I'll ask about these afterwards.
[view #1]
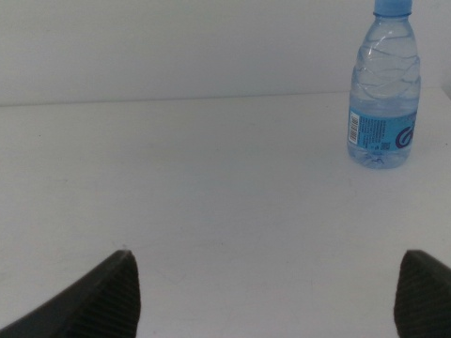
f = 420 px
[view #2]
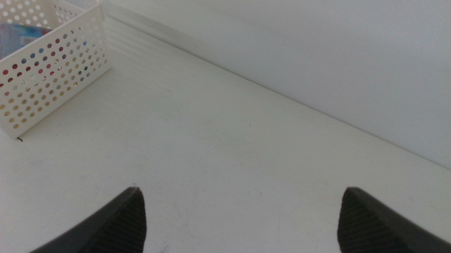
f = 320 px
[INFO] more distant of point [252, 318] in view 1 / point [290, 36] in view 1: point [290, 36] in view 1
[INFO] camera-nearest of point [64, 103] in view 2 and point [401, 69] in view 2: point [401, 69] in view 2
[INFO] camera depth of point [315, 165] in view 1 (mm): 453
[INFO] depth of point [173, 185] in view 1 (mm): 442
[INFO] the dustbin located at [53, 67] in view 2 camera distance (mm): 531
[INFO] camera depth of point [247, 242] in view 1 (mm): 357
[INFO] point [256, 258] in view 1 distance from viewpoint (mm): 340
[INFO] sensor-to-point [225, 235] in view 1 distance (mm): 368
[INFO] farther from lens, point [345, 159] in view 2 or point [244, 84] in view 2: point [244, 84] in view 2
